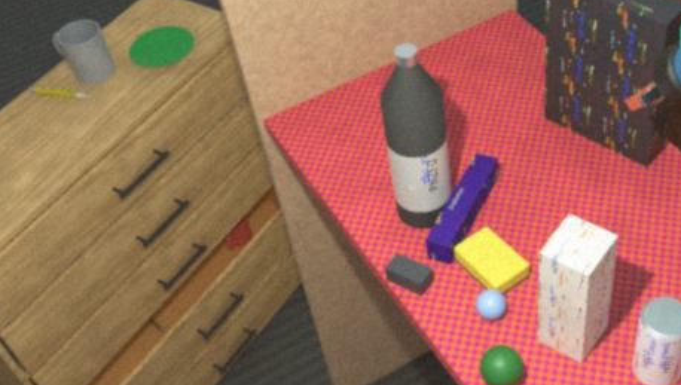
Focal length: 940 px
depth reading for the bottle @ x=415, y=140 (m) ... 1.30
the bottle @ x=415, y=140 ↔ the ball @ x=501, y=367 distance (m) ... 0.34
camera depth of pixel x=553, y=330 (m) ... 1.22
